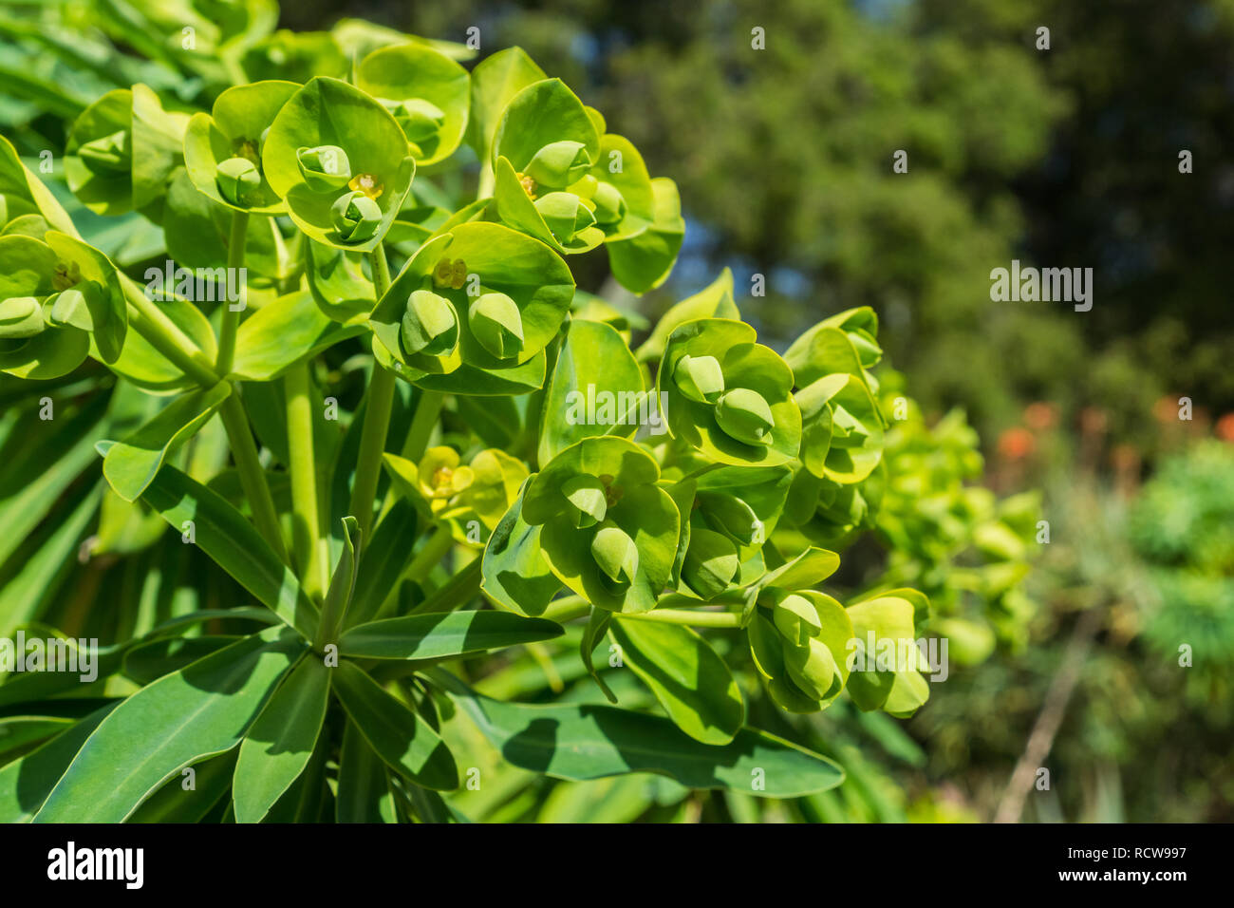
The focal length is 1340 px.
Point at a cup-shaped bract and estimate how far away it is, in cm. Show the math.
Position in the image: (482, 304)
Endpoints: (389, 356), (564, 262)
Apparent size = sqrt((564 - 389)^2 + (356 - 262)^2) = 199 px
True size: about 2.5 cm
Depth = focal length * true size / apparent size = 1340 * 2.5 / 199 = 16.8 cm
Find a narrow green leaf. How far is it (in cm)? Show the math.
Position in the image: (640, 747)
Endpoints: (432, 673), (839, 781)
Apparent size = sqrt((839 - 432)^2 + (781 - 673)^2) = 421 px
True size: about 6.8 cm
Depth = focal length * true size / apparent size = 1340 * 6.8 / 421 = 21.6 cm
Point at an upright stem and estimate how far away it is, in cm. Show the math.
Position in the image: (374, 416)
Endpoints: (364, 538), (383, 246)
Apparent size = sqrt((383 - 364)^2 + (538 - 246)^2) = 293 px
True size: about 4.3 cm
Depth = focal length * true size / apparent size = 1340 * 4.3 / 293 = 19.7 cm
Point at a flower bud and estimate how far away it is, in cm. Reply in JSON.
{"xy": [710, 562], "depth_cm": 17.1}
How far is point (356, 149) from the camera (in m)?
0.178
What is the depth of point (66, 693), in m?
0.227
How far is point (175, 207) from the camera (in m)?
0.204
